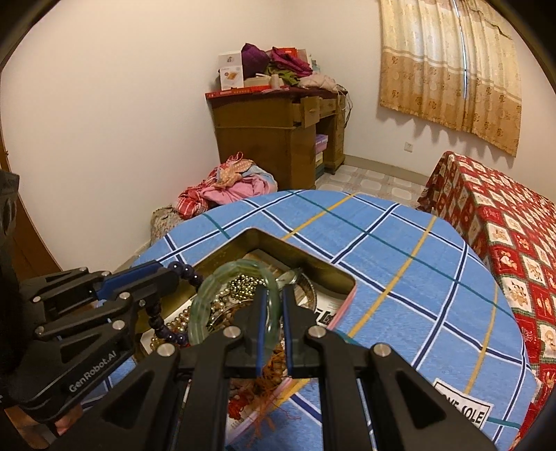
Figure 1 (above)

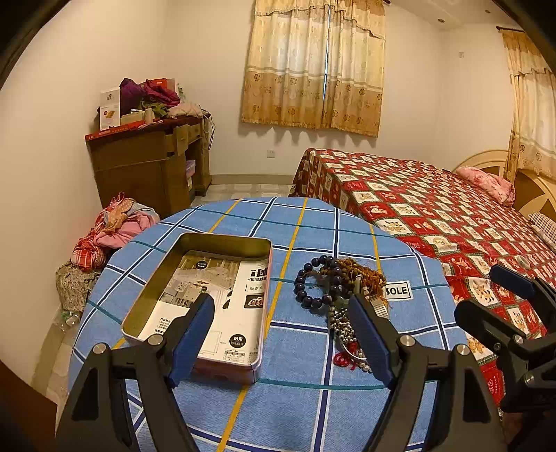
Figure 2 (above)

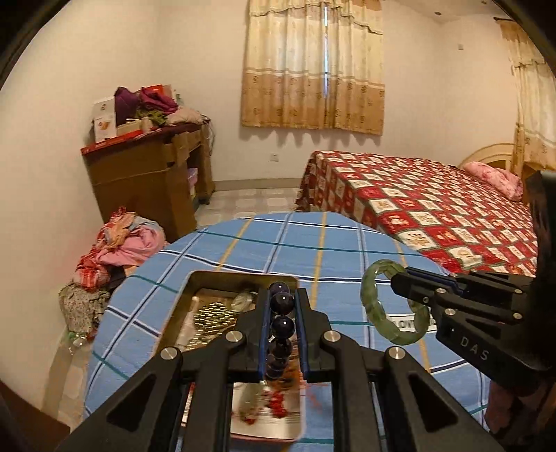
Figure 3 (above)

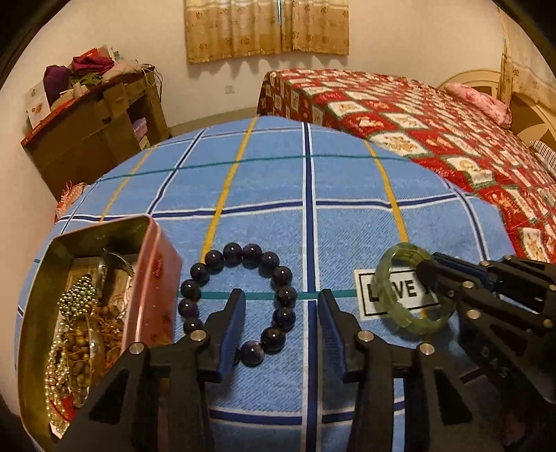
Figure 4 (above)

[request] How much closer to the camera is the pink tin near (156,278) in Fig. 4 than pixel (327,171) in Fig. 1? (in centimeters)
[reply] 182
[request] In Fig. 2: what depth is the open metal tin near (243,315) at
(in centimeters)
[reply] 25
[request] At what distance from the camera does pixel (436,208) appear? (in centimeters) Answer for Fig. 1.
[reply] 90
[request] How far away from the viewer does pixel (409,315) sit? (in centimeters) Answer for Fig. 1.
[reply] 19
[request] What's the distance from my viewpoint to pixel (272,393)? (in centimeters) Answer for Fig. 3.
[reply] 18
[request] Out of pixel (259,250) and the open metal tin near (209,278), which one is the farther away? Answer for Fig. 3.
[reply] pixel (259,250)
